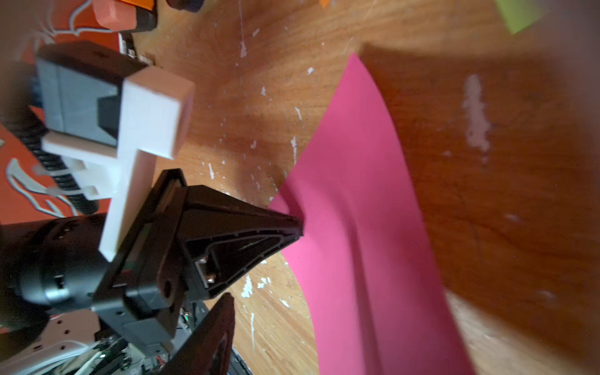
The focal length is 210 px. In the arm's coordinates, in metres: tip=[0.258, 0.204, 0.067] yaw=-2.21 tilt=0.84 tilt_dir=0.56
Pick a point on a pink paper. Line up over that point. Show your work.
Pink paper: pixel (361, 261)
Where the gripper would land: (351, 262)
Gap right in the picture ≈ 0.006 m
Gap up in the picture ≈ 0.003 m
Picture right, in the arm's axes = (cos(yaw), sin(yaw)) = (cos(-2.21), sin(-2.21)) = (-0.597, -0.803)
Picture up, in the arm's axes = (-sin(yaw), cos(yaw)) = (0.803, -0.597)
Move = gap right × picture right + gap up × picture up = 0.006 × (-0.597, -0.803) + 0.003 × (0.803, -0.597) = (-0.001, -0.007) m
Goal = tip + move = (0.258, 0.204) + (-0.001, -0.007) = (0.257, 0.197) m
Distance to move = √((-0.001)² + (-0.007)²) = 0.007 m
Lined up to begin with (within 0.02 m)? 0.007 < 0.02, so yes
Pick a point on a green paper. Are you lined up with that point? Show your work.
Green paper: pixel (522, 12)
Where the gripper would land: (351, 262)
Gap right in the picture ≈ 0.055 m
Gap up in the picture ≈ 0.108 m
Picture right, in the arm's axes = (cos(yaw), sin(yaw)) = (cos(-2.21), sin(-2.21)) = (-0.597, -0.803)
Picture up, in the arm's axes = (-sin(yaw), cos(yaw)) = (0.803, -0.597)
Move = gap right × picture right + gap up × picture up = 0.055 × (-0.597, -0.803) + 0.108 × (0.803, -0.597) = (0.054, -0.109) m
Goal = tip + move = (0.258, 0.204) + (0.054, -0.109) = (0.312, 0.095) m
Distance to move = √(0.054² + (-0.109)²) = 0.122 m
Lined up (within 0.02 m)? 0.122 ≥ 0.02, so no
